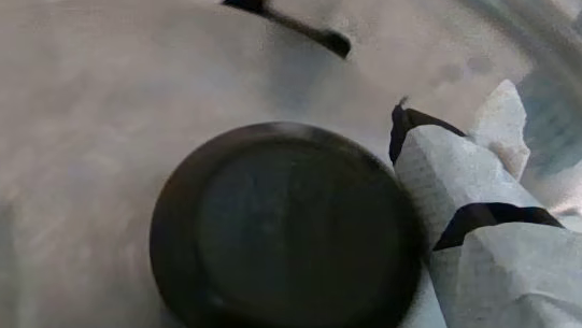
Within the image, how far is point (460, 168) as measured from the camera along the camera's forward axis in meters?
0.112

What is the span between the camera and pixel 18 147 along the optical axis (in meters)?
0.133

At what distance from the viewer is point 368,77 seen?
0.153m

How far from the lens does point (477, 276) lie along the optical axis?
0.328 feet

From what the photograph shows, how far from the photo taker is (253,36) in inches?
6.07

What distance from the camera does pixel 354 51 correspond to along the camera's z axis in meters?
0.156

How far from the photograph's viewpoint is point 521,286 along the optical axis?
90mm
